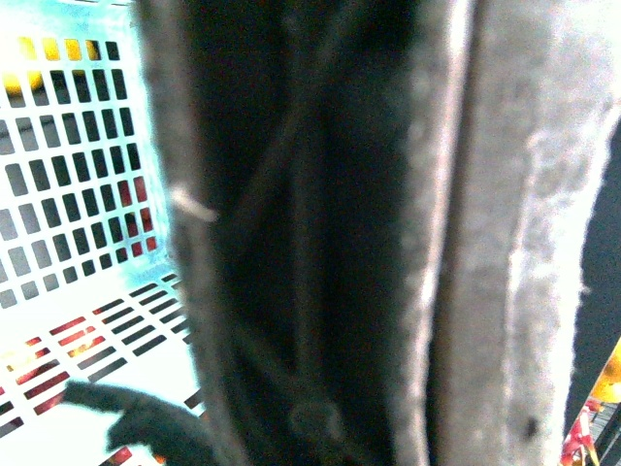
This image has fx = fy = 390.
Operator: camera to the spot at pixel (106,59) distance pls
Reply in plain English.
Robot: The spot at pixel (106,59) has a depth from the camera of 10.8 inches.
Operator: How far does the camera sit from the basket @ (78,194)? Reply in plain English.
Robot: The distance between the lens and the basket @ (78,194) is 11.3 inches.
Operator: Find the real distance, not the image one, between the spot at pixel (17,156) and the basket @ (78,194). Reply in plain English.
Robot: Straight-line distance, the spot at pixel (17,156) to the basket @ (78,194): 1.7 inches.
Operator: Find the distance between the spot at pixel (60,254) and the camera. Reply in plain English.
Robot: Measured from the camera, the spot at pixel (60,254) is 11.4 inches away.
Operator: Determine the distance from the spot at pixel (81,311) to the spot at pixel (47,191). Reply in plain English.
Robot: The spot at pixel (81,311) and the spot at pixel (47,191) sit about 3.7 inches from each other.
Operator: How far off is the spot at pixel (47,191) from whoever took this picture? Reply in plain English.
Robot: In camera coordinates, the spot at pixel (47,191) has a depth of 10.7 inches.
